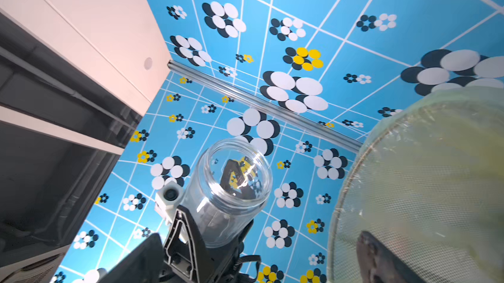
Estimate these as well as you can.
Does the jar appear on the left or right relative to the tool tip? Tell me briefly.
Easy: left.
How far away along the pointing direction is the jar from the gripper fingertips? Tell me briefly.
The jar: 3.1 inches.
